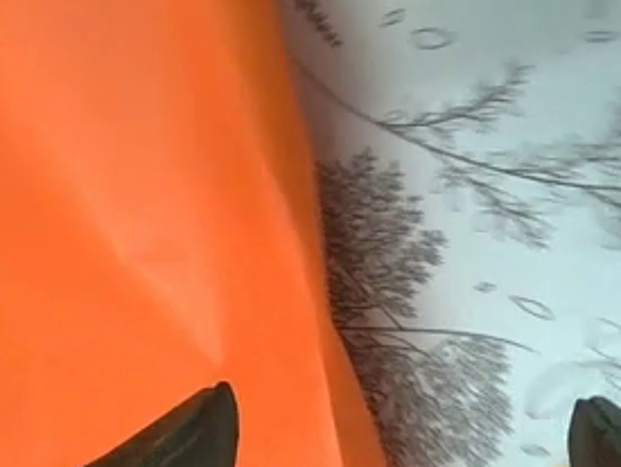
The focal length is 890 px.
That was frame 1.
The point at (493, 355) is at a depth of 0.196 m.
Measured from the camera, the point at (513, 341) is 0.191 m away.
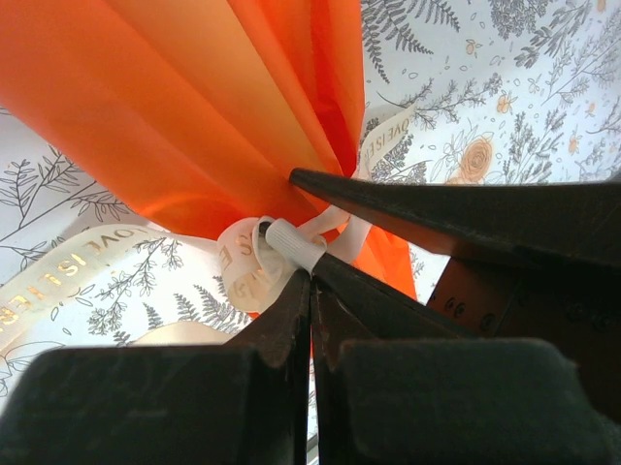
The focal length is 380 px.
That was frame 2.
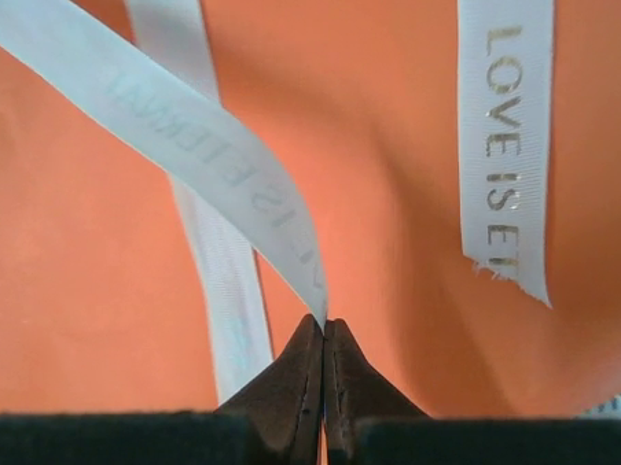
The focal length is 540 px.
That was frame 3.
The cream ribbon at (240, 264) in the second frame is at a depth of 0.148 m.
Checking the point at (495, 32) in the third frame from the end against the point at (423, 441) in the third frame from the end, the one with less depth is the point at (495, 32) in the third frame from the end.
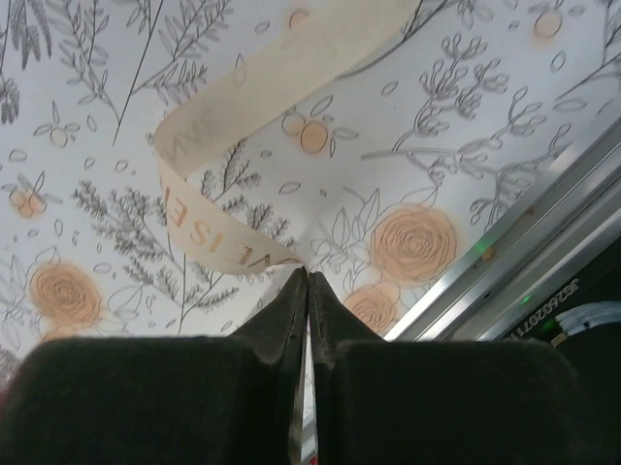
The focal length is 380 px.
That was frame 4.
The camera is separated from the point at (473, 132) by 0.152 m.
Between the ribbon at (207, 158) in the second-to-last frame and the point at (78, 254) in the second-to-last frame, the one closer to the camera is the ribbon at (207, 158) in the second-to-last frame.
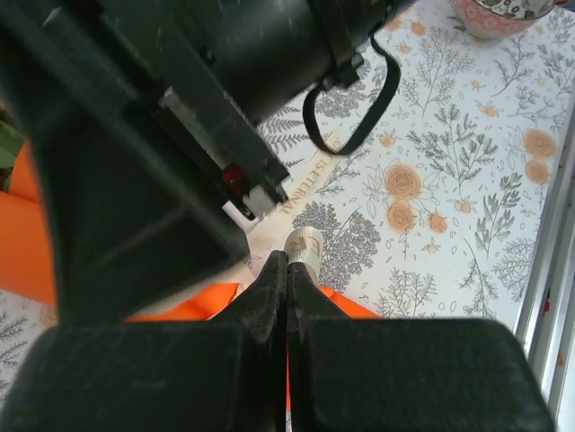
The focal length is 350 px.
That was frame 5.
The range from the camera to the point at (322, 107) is 0.404 m.
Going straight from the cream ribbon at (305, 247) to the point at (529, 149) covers 0.382 m.
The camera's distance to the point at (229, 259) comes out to 0.104 m.
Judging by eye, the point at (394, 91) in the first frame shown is 0.185 m from the camera.
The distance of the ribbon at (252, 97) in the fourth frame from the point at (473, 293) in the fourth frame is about 0.135 m.
